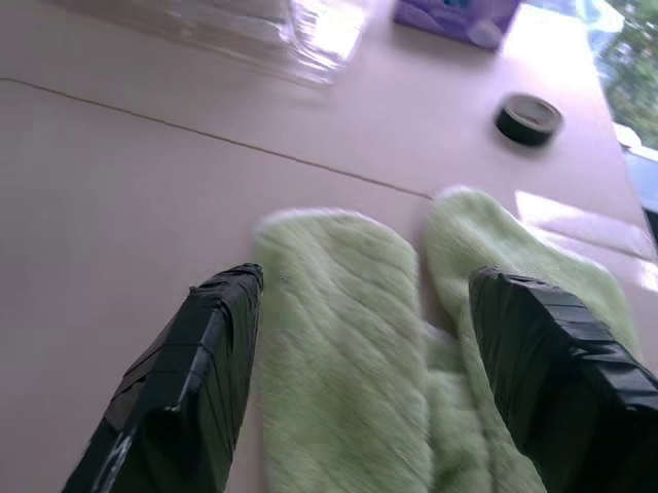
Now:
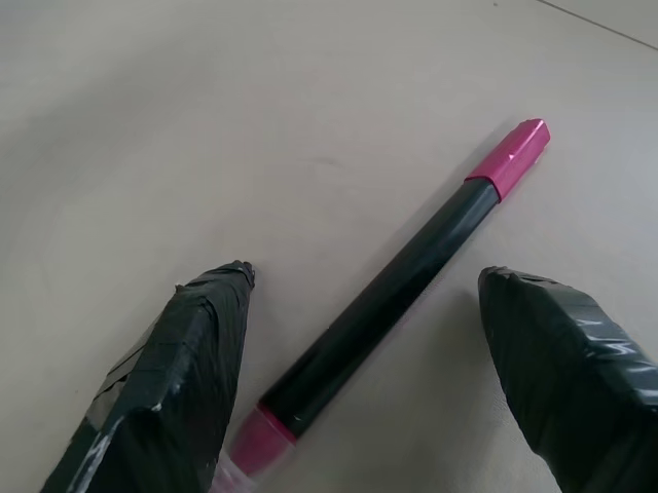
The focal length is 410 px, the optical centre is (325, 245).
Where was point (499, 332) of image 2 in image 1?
on the gripper
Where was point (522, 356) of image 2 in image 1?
on the gripper
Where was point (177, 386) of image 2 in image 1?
on the gripper
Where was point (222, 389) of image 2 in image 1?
on the gripper
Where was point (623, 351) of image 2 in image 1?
on the gripper
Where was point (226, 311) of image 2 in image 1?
on the gripper
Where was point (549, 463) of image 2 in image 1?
on the gripper
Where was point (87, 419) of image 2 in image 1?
on the gripper
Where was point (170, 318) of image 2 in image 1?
on the gripper
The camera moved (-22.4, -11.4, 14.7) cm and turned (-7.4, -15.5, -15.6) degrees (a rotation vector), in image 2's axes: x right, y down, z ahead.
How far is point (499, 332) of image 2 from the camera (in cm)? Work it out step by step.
Match in image 1: it moves with the camera, so can't triangulate
Depth by eye ≈ 8.6 cm
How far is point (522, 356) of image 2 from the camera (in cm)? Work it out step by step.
Match in image 1: it moves with the camera, so can't triangulate
Depth by eye ≈ 7.6 cm
